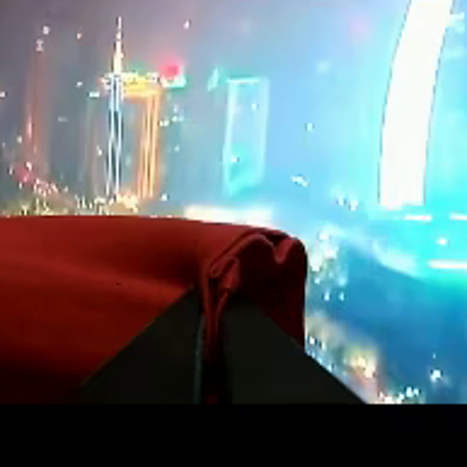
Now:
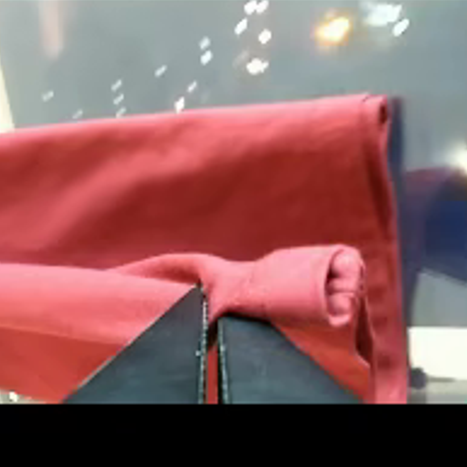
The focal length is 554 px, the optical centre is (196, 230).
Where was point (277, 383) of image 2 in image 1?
moved
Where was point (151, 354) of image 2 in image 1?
on the gripper
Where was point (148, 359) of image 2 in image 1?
on the gripper
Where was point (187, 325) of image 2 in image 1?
on the gripper
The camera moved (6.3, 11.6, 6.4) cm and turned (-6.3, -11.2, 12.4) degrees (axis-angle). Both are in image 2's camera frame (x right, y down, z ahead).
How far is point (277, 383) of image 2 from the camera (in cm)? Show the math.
In image 1: it moved, so can't triangulate
Depth by eye ≈ 10.4 cm
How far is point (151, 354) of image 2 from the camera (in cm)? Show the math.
In image 1: it moves with the camera, so can't triangulate
Depth by eye ≈ 11.6 cm
